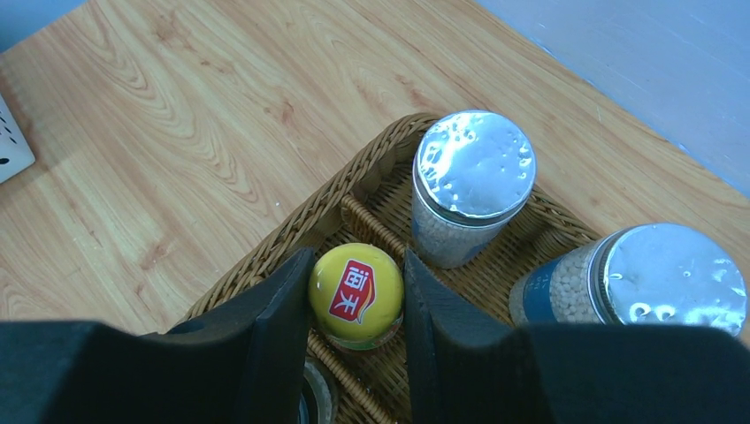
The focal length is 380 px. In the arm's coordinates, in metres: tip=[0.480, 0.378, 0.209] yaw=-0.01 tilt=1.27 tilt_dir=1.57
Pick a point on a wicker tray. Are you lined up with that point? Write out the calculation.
Wicker tray: pixel (357, 209)
Going straight down, the gripper lands at: (356, 259)
Error right in the image ≈ -0.008 m
Error up in the image ≈ 0.068 m
Image right, in the arm's axes = (cos(yaw), sin(yaw)) = (cos(-0.01), sin(-0.01)) = (1.000, -0.010)
Image up, in the arm's axes = (-sin(yaw), cos(yaw)) = (0.010, 1.000)
Move = error right * image right + error up * image up = -0.008 * (1.000, -0.010) + 0.068 * (0.010, 1.000) = (-0.007, 0.068) m
Goal = tip + move = (0.480, 0.378) + (-0.007, 0.068) = (0.473, 0.446) m
Distance to move = sqrt((-0.007)^2 + 0.068^2) = 0.068 m
Lined up (within 0.02 m)? 0.068 >= 0.02, so no
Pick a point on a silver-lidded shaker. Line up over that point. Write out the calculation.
Silver-lidded shaker: pixel (475, 159)
Going straight down, the gripper lands at: (356, 259)
Error right in the image ≈ 0.054 m
Error up in the image ≈ 0.053 m
Image right, in the arm's axes = (cos(yaw), sin(yaw)) = (cos(-0.01), sin(-0.01)) = (1.000, -0.010)
Image up, in the arm's axes = (-sin(yaw), cos(yaw)) = (0.010, 1.000)
Move = error right * image right + error up * image up = 0.054 * (1.000, -0.010) + 0.053 * (0.010, 1.000) = (0.055, 0.052) m
Goal = tip + move = (0.480, 0.378) + (0.055, 0.052) = (0.535, 0.430) m
Distance to move = sqrt(0.055^2 + 0.052^2) = 0.076 m
Lined up before the move (within 0.02 m)? 0.076 >= 0.02, so no
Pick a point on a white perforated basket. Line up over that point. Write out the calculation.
White perforated basket: pixel (17, 156)
Going straight down, the gripper lands at: (356, 259)
Error right in the image ≈ -0.334 m
Error up in the image ≈ 0.144 m
Image right, in the arm's axes = (cos(yaw), sin(yaw)) = (cos(-0.01), sin(-0.01)) = (1.000, -0.010)
Image up, in the arm's axes = (-sin(yaw), cos(yaw)) = (0.010, 1.000)
Move = error right * image right + error up * image up = -0.334 * (1.000, -0.010) + 0.144 * (0.010, 1.000) = (-0.333, 0.147) m
Goal = tip + move = (0.480, 0.378) + (-0.333, 0.147) = (0.147, 0.525) m
Distance to move = sqrt((-0.333)^2 + 0.147^2) = 0.364 m
Lined up before the move (within 0.02 m)? 0.364 >= 0.02, so no
